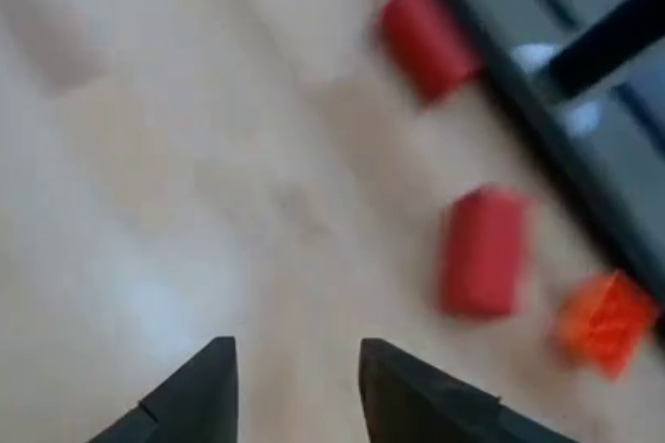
- the red block measured length: 2.7 inches
- distance from camera to the red block: 10.6 inches
